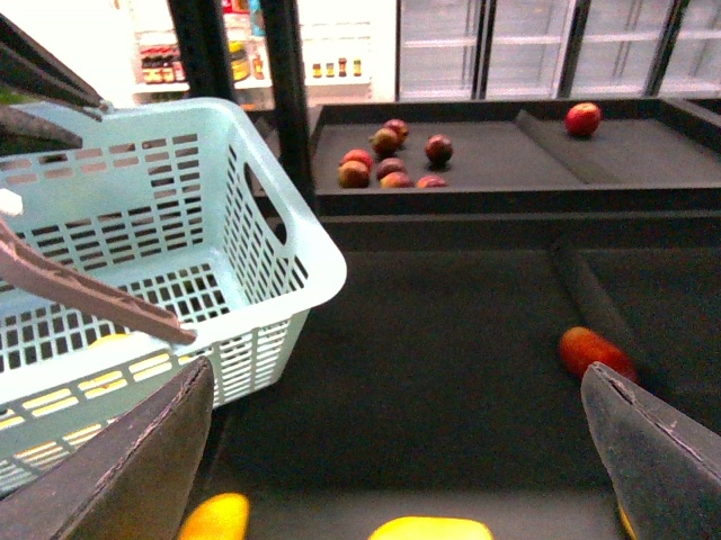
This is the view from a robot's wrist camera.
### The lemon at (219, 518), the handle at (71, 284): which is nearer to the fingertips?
Pretty sure it's the handle.

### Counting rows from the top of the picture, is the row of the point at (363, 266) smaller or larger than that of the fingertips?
The row number is smaller for the point at (363, 266).

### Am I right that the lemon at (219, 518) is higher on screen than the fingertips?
No.

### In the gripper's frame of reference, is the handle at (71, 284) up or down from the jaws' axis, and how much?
Move the gripper 4.4 cm down.

